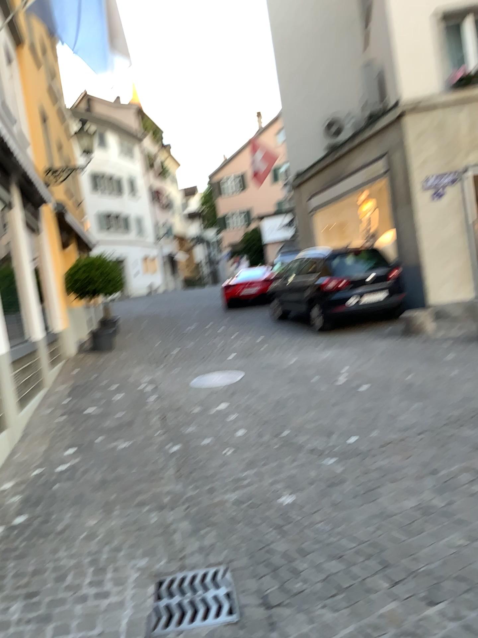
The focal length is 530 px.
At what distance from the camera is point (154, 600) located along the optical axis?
2.48 m

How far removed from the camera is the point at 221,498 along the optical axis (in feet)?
11.5

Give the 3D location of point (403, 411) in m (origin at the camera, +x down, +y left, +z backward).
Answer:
(0.91, -1.52, -4.85)

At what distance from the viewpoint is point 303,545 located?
2.75 m

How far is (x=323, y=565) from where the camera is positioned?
2.54 metres

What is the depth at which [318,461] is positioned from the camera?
3.94 metres

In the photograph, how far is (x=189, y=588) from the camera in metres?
2.56

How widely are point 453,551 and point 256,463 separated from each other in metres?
1.74

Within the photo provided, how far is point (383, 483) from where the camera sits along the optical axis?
3.40m

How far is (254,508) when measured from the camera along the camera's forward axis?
3.28m

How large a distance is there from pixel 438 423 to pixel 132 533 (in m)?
2.65

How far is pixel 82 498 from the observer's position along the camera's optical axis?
12.3ft

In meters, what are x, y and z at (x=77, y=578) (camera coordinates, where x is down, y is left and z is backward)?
(1.36, 0.82, -2.71)

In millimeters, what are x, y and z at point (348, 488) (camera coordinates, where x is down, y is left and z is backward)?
(1130, -710, -3391)
